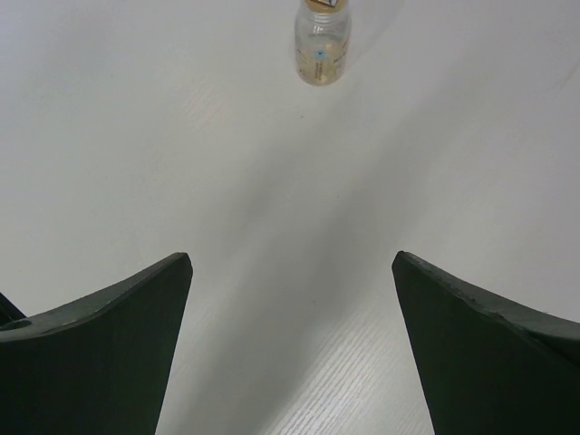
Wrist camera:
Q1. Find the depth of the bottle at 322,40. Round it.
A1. ~30 cm

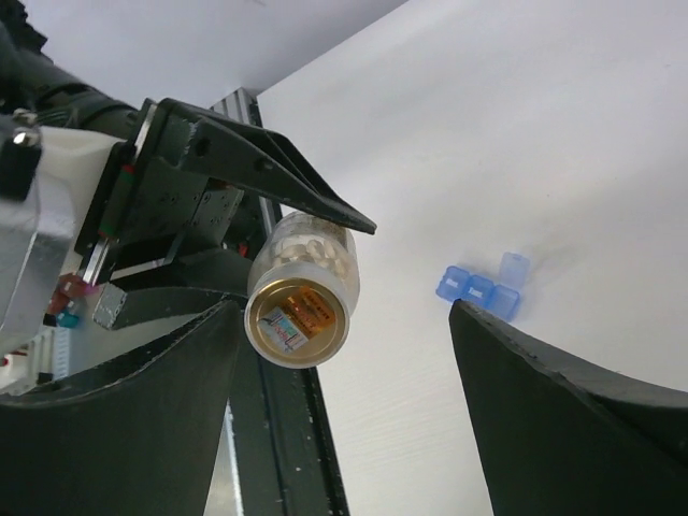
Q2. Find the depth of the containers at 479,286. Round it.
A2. ~47 cm

